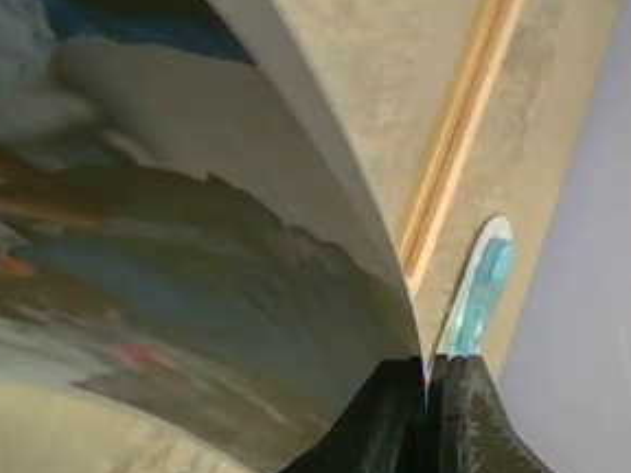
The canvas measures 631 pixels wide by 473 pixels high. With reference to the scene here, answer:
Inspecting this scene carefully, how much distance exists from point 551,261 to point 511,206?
0.432 ft

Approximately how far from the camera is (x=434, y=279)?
2.310 ft

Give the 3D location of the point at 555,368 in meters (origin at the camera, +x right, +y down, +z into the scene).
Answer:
(0.226, 0.125, 0.863)

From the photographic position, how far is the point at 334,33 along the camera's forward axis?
519 millimetres

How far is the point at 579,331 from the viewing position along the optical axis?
854 mm

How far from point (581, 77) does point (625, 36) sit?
0.088 meters

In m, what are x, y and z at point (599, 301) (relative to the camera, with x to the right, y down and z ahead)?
(0.264, 0.060, 0.845)

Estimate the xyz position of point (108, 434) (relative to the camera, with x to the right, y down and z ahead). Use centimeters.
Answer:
(-9.7, 9.6, 48.3)

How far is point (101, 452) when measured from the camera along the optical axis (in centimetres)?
48.3

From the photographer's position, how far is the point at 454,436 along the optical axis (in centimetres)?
10.4

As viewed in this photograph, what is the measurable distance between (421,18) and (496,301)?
28.1 centimetres

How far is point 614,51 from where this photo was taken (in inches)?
33.56

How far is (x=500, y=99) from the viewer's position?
695 millimetres

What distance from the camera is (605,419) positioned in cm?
83.1

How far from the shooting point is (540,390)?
869mm
